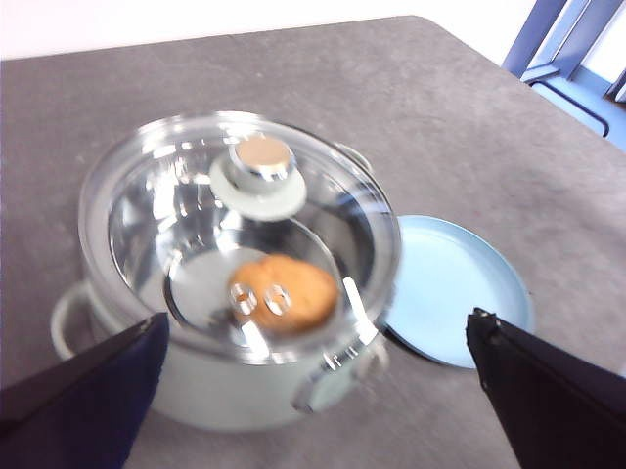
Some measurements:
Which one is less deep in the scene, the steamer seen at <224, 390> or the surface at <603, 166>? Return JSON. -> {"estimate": "steamer seen at <224, 390>"}
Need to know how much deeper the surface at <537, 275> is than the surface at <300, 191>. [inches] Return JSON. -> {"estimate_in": 10.0}
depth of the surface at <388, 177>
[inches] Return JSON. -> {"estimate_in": 25.4}
